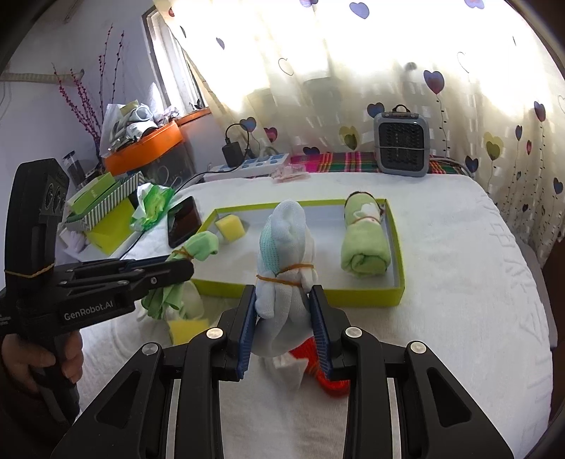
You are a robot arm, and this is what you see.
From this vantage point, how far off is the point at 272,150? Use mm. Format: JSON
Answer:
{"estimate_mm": 597}
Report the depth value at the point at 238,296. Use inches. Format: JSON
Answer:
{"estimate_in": 9.5}
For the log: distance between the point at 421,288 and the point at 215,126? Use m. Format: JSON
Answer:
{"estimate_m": 0.692}
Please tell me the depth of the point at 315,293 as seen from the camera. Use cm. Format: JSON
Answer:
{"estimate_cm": 10.3}
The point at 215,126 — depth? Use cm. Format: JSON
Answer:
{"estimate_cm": 61.4}
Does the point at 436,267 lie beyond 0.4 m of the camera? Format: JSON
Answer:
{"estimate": false}
